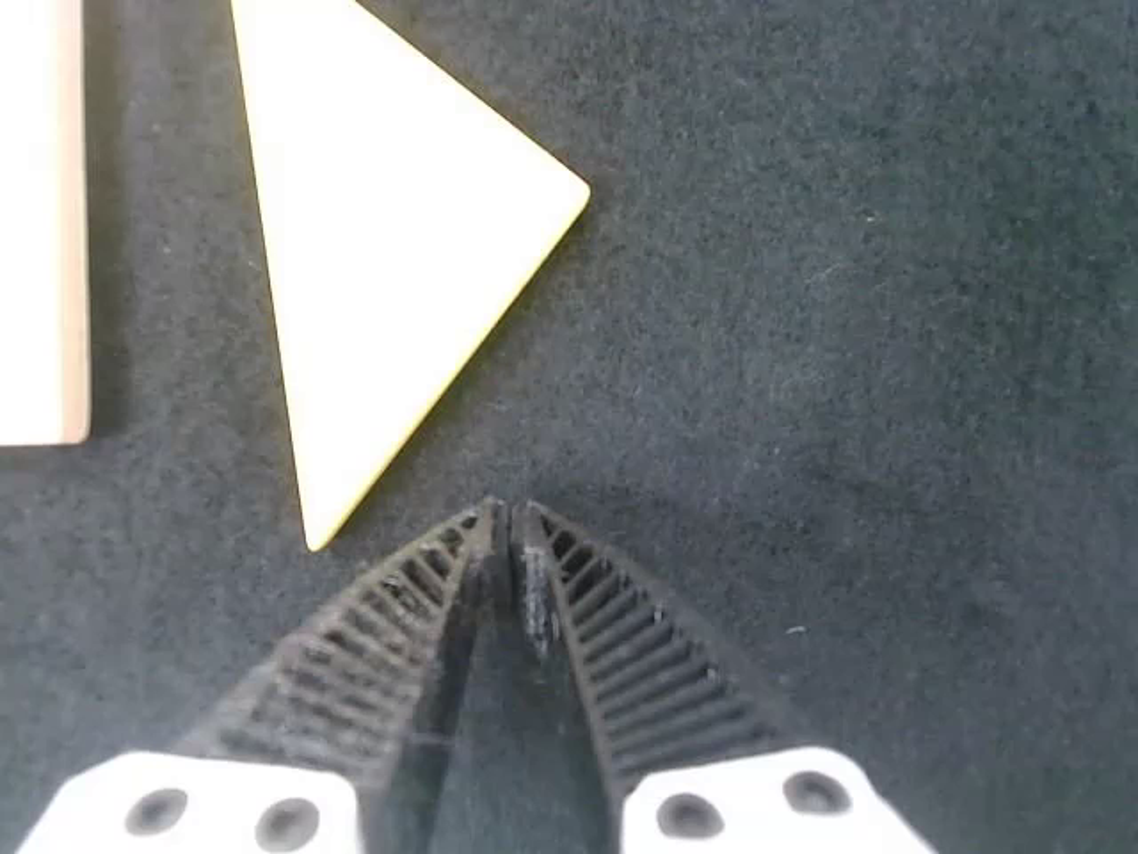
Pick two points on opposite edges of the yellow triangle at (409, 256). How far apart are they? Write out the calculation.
Actual span ≈ 5.4 cm
Edges: (270, 276), (562, 235)
Span in pixels = √((562 − 270)² + (276 − 235)²) = 295 px
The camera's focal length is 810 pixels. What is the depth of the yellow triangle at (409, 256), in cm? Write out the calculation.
Distance = focal length × actual span / span in pixels = 810 × 5.4 / 295 = 14.8 cm
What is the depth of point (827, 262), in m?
0.15
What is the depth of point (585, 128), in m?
0.15
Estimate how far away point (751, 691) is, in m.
0.09
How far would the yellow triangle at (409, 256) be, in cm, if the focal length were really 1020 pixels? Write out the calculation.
Distance = focal length × actual span / span in pixels = 1020 × 5.4 / 295 = 18.7 cm
